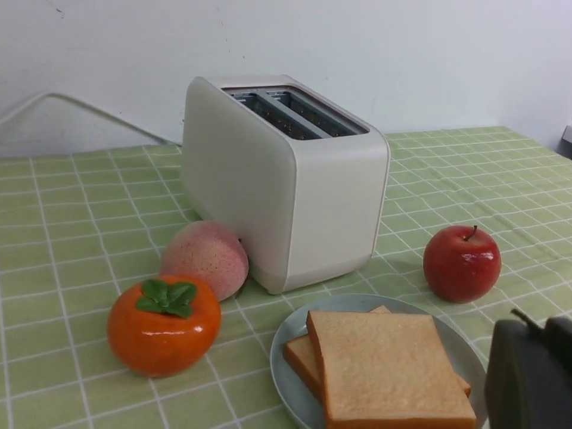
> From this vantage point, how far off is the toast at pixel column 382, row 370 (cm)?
42.0
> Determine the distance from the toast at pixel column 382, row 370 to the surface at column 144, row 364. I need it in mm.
180
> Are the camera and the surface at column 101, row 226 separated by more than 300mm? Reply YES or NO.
YES.
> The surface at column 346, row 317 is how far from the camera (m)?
0.468
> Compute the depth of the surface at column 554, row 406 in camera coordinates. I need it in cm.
8.2
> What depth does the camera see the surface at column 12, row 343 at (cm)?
44.0
